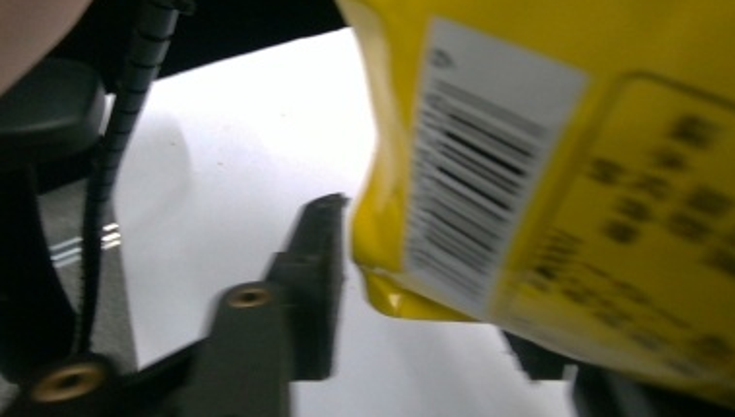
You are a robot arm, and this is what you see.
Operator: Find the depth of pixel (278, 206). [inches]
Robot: Around 9.8in.
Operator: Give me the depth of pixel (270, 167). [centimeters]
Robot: Close to 27.1cm.
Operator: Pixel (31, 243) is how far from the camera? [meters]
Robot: Approximately 0.263m.
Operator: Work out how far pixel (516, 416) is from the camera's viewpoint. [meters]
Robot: Approximately 0.162m.
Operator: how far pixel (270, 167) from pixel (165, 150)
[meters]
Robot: 0.081m or so.
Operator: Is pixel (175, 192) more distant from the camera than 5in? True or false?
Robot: True.
